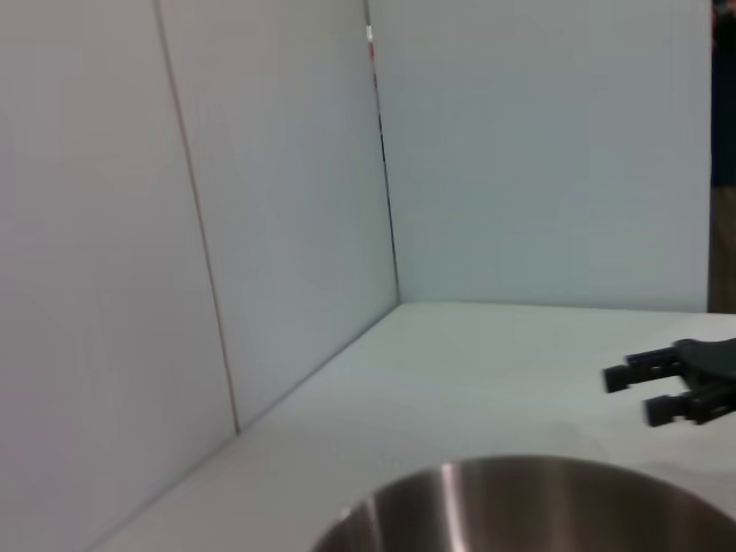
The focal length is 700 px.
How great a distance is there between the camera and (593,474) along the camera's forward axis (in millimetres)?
399

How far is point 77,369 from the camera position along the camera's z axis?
0.518 metres

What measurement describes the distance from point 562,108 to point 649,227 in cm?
17.8

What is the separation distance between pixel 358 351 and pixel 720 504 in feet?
1.460

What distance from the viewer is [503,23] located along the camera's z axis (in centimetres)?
85.2

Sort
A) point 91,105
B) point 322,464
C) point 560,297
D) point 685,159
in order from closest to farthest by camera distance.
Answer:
1. point 91,105
2. point 322,464
3. point 685,159
4. point 560,297

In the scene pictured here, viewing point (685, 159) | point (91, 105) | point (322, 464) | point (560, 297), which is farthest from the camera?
point (560, 297)

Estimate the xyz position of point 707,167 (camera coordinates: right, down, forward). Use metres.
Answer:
(0.398, -0.128, 0.811)

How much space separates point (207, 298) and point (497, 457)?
325mm

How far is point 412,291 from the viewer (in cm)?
101.7

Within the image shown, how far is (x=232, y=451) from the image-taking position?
65.0 centimetres

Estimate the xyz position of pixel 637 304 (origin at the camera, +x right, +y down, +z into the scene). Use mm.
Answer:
(349, 32, 889)

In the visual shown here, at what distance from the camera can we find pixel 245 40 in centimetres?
68.9

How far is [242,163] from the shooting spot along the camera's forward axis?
68.2 centimetres

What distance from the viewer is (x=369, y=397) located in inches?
28.66

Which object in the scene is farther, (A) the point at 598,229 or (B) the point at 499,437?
(A) the point at 598,229

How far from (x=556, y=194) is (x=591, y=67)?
0.513 feet

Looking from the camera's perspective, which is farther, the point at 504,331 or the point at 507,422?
the point at 504,331

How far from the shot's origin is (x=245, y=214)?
688 mm

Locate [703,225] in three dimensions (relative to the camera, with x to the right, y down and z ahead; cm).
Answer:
(40.3, -6.2, 83.1)

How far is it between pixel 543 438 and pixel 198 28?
1.549 feet

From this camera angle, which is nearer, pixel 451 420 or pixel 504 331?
pixel 451 420

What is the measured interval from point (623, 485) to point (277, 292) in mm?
430
